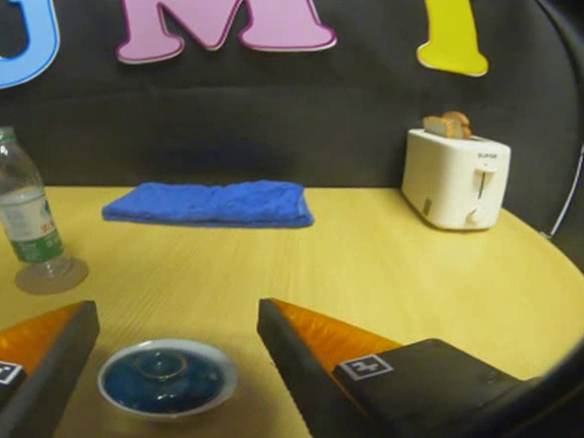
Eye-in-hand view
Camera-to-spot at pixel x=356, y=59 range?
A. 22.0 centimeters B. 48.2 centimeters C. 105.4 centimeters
B. 48.2 centimeters
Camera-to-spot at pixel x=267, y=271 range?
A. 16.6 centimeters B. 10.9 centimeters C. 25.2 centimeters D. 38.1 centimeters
D. 38.1 centimeters
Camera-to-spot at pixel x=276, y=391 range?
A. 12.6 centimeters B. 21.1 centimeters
B. 21.1 centimeters
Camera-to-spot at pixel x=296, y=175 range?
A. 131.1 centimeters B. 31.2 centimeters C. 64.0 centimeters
C. 64.0 centimeters
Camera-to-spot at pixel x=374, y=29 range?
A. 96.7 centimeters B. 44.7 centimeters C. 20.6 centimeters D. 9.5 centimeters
B. 44.7 centimeters
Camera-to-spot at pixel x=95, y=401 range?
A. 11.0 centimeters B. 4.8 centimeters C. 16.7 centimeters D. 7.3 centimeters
C. 16.7 centimeters
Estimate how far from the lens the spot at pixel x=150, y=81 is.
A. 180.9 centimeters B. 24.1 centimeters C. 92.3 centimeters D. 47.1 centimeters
D. 47.1 centimeters
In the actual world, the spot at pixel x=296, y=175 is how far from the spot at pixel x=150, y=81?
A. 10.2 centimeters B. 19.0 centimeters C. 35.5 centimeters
C. 35.5 centimeters
